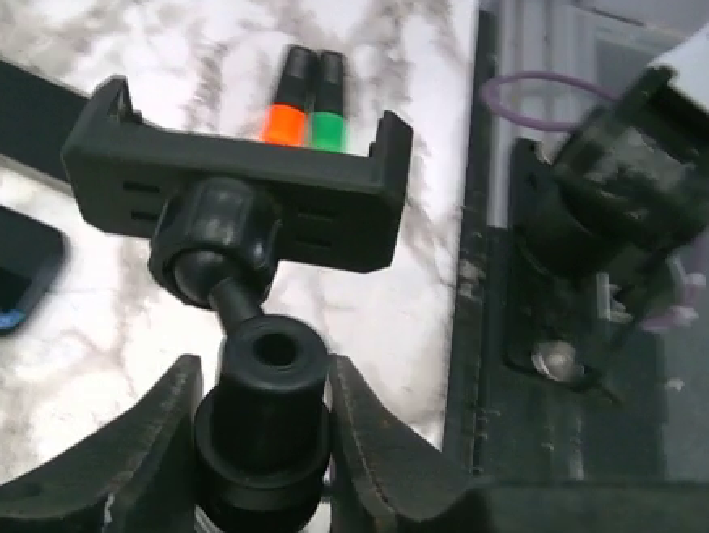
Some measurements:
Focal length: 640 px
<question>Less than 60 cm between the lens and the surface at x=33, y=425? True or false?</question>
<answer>true</answer>
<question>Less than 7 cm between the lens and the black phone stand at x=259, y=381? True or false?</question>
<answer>false</answer>
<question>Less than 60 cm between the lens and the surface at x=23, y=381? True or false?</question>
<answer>true</answer>
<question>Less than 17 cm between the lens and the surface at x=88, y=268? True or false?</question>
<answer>false</answer>
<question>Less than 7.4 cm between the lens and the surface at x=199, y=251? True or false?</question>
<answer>false</answer>
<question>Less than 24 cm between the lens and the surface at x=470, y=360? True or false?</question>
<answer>false</answer>
